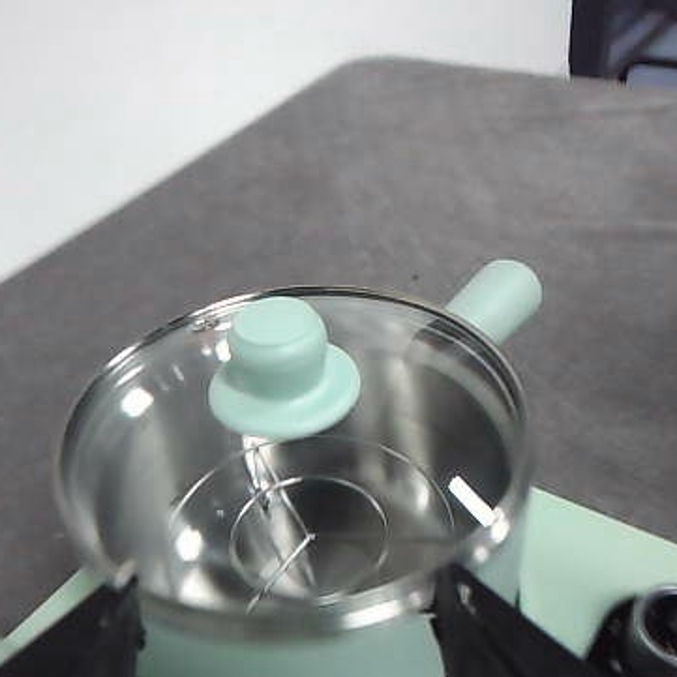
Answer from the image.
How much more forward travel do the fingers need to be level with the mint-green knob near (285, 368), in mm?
136 mm forward.

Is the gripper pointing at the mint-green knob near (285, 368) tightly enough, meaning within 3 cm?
yes

